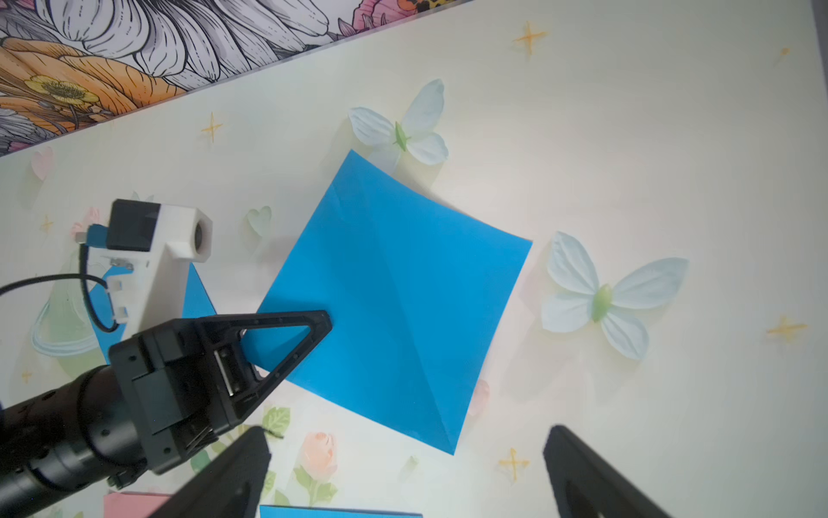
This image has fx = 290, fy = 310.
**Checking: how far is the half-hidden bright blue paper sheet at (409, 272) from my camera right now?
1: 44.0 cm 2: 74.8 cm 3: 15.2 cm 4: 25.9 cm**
4

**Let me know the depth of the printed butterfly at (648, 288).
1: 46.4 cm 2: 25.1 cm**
2

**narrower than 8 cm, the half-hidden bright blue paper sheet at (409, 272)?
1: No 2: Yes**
1

